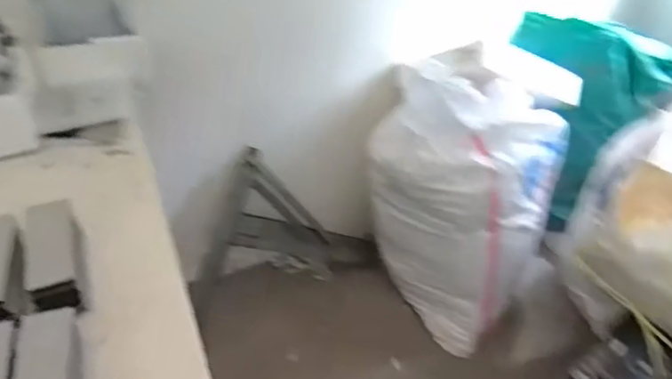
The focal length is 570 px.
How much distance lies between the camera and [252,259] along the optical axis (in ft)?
5.883

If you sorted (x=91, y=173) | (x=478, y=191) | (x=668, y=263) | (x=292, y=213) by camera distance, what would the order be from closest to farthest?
(x=91, y=173)
(x=668, y=263)
(x=478, y=191)
(x=292, y=213)

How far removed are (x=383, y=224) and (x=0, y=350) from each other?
1.044 m

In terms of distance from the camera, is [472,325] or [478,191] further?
[472,325]

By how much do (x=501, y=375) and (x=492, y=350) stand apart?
0.233 ft

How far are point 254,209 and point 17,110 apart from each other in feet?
2.137

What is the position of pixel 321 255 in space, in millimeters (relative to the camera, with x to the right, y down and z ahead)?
(-44, 200, 1711)

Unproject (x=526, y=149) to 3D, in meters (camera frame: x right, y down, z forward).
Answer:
(0.459, -0.097, 1.362)

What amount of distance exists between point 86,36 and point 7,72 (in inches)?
7.04

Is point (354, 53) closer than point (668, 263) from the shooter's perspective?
No

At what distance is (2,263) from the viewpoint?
0.728m

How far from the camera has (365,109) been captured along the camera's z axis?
1668 mm

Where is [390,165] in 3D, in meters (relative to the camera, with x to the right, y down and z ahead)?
(0.134, -0.058, 1.389)

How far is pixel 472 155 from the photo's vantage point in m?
1.266

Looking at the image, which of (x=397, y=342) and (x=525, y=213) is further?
(x=397, y=342)

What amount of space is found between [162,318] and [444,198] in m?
0.796

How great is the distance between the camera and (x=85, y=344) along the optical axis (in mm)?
680

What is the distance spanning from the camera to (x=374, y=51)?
6.576ft

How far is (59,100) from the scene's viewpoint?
1099mm

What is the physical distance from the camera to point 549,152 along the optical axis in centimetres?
139.4

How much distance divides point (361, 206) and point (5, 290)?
47.32 inches

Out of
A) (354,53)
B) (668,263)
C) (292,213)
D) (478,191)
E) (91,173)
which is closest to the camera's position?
(91,173)

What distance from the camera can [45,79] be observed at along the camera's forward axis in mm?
1071
